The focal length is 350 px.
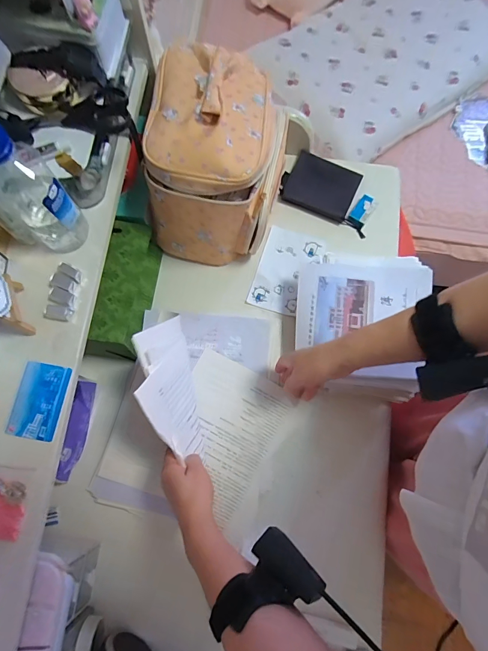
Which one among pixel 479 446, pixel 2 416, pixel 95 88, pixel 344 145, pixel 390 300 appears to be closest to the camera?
pixel 479 446

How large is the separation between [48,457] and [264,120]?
19.80 inches

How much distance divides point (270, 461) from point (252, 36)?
1372 millimetres

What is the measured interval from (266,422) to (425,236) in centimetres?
74.0

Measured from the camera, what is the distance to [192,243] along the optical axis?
58.0 centimetres

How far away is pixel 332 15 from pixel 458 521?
4.084 ft

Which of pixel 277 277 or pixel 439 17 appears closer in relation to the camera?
pixel 277 277

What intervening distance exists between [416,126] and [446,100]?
115mm

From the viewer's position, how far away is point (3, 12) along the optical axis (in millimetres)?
452

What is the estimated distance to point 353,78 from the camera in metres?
0.999

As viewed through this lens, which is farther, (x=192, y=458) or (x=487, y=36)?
(x=487, y=36)

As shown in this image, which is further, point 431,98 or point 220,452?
point 431,98

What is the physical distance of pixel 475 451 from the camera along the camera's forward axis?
0.345 metres

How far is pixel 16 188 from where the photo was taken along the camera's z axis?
0.404 meters

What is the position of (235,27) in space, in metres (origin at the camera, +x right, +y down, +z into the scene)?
(-0.023, -0.909, 1.278)

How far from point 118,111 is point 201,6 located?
38.46 inches

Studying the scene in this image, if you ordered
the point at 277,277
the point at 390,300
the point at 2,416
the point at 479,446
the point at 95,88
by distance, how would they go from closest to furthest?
the point at 479,446
the point at 2,416
the point at 95,88
the point at 390,300
the point at 277,277

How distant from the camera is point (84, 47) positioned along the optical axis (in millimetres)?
455

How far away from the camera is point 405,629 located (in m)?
0.891

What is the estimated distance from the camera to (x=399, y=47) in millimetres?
1027

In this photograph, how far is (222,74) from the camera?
496 mm

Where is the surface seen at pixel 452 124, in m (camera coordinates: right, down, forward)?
(0.550, -0.507, 1.014)

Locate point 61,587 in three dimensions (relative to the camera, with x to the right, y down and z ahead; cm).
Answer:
(-19.9, 28.9, 34.6)
